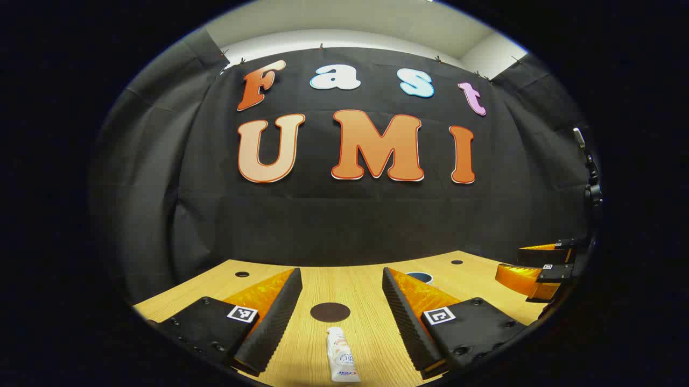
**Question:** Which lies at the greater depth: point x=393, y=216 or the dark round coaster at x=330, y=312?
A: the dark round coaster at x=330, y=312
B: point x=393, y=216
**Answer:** B

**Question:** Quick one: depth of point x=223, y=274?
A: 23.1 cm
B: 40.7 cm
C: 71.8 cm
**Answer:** B

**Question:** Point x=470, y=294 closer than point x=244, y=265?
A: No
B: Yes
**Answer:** B

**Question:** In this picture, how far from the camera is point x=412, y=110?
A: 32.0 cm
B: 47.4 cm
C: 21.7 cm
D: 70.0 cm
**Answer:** D

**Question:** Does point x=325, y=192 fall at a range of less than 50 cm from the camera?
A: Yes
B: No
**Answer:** B

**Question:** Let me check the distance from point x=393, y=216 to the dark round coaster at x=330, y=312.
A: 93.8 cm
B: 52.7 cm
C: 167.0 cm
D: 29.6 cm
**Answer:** B

